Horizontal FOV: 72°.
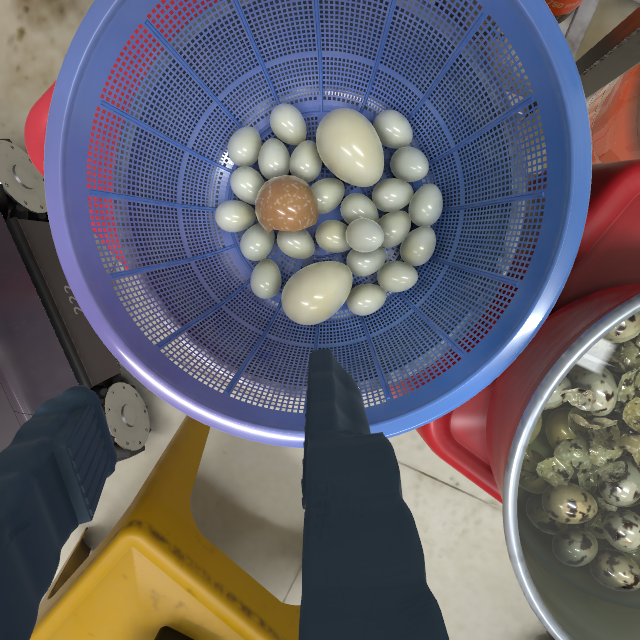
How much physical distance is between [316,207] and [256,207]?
4.2cm

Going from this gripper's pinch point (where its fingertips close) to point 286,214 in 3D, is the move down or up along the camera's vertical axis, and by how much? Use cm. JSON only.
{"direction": "up", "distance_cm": 10.1}

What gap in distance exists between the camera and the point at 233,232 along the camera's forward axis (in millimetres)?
337

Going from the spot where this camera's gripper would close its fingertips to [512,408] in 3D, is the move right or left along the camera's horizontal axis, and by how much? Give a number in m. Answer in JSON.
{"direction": "right", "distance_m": 0.114}

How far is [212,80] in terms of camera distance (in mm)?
288

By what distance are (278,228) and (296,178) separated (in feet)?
0.122

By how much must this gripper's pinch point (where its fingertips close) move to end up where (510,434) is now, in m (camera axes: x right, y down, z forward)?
(0.108, 0.033, 0.049)

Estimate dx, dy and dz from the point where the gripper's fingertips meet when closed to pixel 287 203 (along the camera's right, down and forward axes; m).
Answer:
(-0.019, -0.107, 0.099)

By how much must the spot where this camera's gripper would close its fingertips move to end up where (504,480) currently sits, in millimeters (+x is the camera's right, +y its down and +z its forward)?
(96, 51, 29)

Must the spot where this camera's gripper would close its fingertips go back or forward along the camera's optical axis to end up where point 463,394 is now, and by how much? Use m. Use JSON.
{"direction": "forward", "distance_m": 0.045}

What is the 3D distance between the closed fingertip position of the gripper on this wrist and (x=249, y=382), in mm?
94

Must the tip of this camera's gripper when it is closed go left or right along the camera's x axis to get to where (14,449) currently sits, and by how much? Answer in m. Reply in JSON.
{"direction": "left", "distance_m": 0.094}

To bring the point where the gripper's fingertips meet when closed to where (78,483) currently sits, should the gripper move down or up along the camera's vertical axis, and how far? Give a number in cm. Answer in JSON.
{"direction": "down", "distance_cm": 2.4}

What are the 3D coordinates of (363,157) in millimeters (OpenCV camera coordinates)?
(29, -107, 286)

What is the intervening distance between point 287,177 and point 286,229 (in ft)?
0.117

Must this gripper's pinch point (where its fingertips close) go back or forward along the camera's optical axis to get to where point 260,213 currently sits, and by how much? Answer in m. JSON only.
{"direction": "forward", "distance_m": 0.110}

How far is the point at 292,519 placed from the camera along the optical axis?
2.516ft

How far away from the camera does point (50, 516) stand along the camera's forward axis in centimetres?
13.4

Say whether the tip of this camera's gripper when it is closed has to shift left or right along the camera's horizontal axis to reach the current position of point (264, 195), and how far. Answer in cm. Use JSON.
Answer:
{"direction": "left", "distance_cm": 3.5}

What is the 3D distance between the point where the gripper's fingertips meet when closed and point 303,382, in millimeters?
93
